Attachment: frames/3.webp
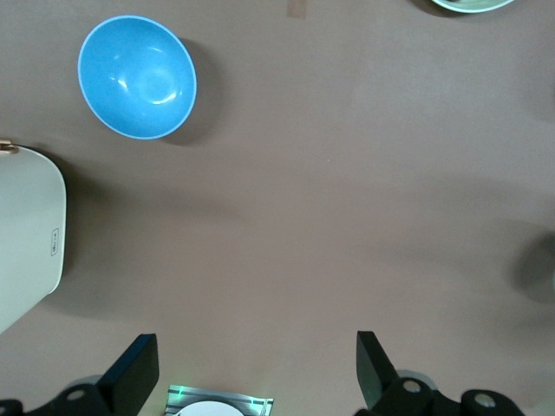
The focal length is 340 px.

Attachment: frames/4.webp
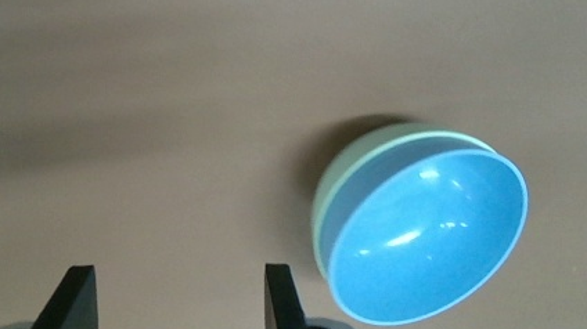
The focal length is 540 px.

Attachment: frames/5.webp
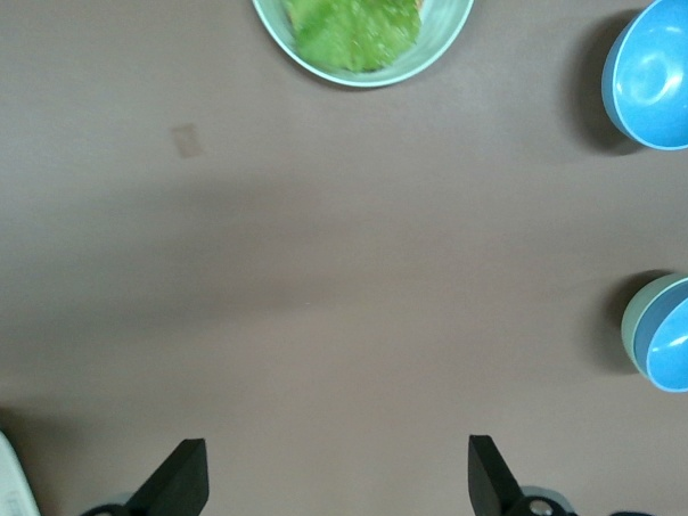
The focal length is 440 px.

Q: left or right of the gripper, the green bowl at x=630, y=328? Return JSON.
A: {"value": "right"}
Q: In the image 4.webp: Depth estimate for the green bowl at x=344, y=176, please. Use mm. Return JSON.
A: {"value_mm": 323}
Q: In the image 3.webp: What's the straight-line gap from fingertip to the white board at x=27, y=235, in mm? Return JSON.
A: {"value_mm": 380}
